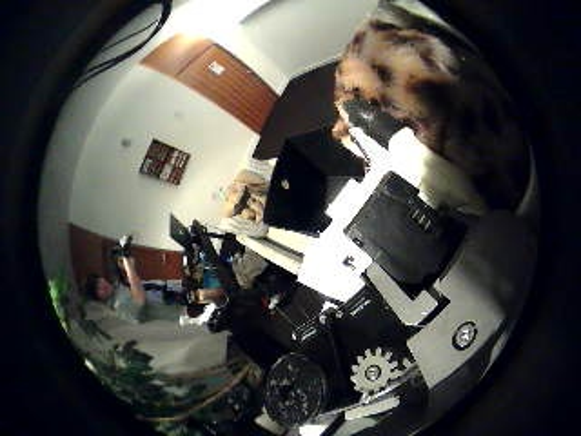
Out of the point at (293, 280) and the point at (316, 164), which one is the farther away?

point at (293, 280)

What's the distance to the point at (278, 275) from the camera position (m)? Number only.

1.23

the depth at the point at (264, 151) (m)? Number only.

2.37

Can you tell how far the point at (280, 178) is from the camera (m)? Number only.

0.40

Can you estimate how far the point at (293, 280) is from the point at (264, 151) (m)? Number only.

2.18

